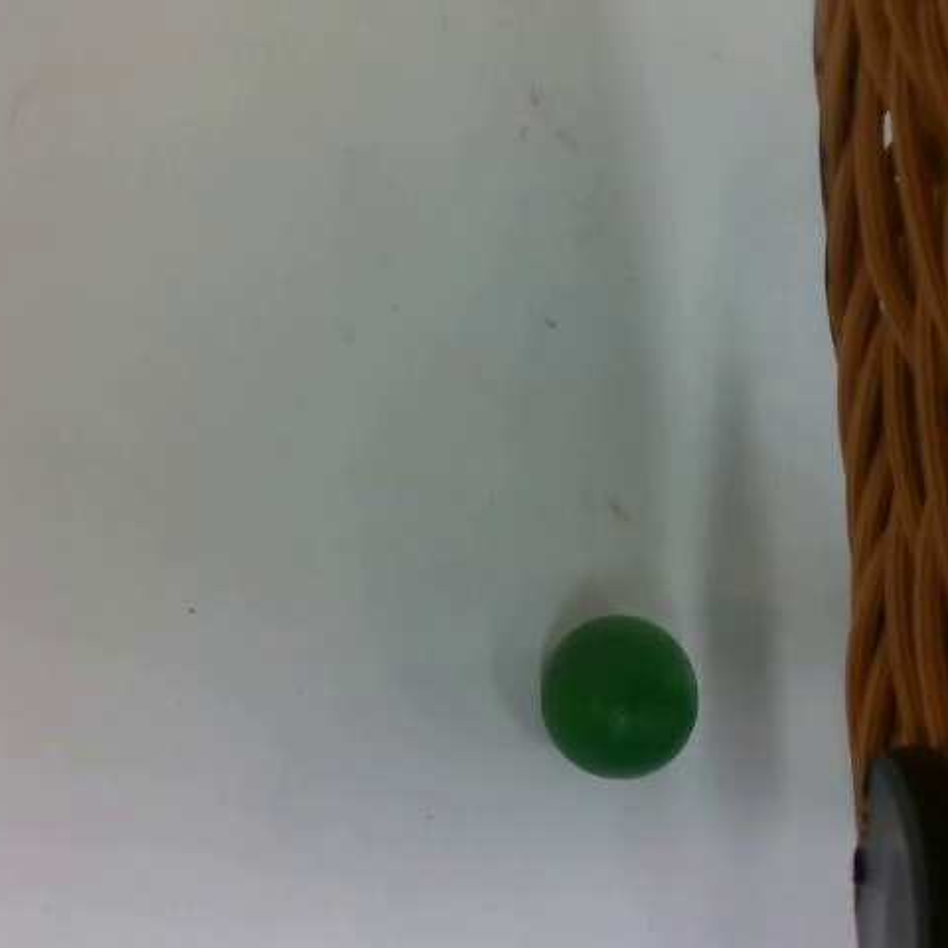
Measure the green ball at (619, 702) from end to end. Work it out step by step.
Physical size ≈ 4.5 cm
Opposite edges: (619, 615), (619, 779)
Size in the image = 779 - 615 = 164 px
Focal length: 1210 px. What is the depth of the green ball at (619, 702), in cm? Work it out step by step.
Distance from the camera = focal length × physical size / size in the image = 1210 × 4.5 / 164 = 33.2 cm
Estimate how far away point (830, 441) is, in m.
0.40
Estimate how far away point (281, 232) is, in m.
0.33
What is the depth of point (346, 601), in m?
0.32
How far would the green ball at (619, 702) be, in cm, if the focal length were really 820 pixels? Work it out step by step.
Distance from the camera = focal length × physical size / size in the image = 820 × 4.5 / 164 = 22.5 cm
